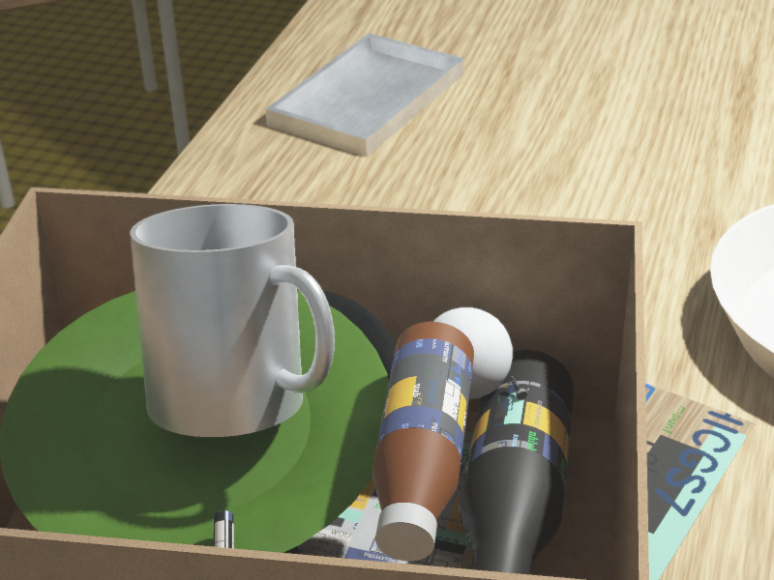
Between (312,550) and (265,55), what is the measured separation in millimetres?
710

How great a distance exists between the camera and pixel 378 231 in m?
0.880

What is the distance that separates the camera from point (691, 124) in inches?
50.40

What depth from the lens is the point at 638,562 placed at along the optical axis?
63.6cm

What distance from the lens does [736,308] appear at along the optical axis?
3.413 ft

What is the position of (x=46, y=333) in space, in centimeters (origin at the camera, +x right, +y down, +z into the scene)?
(-23.4, 3.0, 93.5)

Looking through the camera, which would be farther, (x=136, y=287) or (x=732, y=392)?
(x=732, y=392)

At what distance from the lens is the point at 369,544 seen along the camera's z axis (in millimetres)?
836

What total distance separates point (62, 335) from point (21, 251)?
0.257ft

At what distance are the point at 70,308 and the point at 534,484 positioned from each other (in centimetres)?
37.0

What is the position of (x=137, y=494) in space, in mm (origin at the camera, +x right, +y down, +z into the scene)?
(-140, 115, 763)

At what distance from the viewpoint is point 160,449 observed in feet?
2.578

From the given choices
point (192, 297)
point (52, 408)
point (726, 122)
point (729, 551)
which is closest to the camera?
point (192, 297)

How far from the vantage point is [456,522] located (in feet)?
2.785

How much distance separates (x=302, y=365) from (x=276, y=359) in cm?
8.3

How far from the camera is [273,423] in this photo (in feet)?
2.473

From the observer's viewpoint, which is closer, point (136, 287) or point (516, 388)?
point (136, 287)
